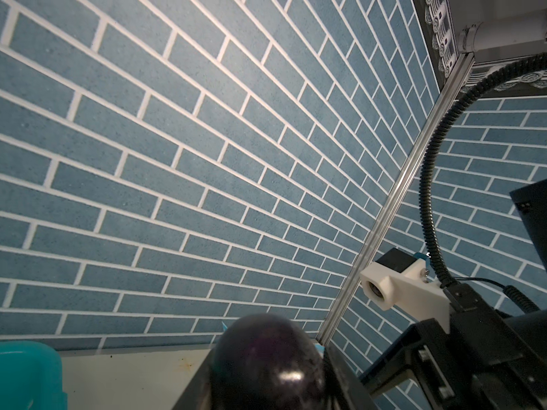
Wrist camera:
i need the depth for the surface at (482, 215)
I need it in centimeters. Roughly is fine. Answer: 59 cm
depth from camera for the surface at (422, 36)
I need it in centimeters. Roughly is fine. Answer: 60 cm
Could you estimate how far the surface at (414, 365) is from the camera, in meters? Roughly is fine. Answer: 0.14 m
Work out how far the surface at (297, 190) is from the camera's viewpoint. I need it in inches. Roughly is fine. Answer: 20 in
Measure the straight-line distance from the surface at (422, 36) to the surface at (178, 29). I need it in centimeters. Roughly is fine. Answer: 59 cm
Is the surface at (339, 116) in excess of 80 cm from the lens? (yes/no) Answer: no
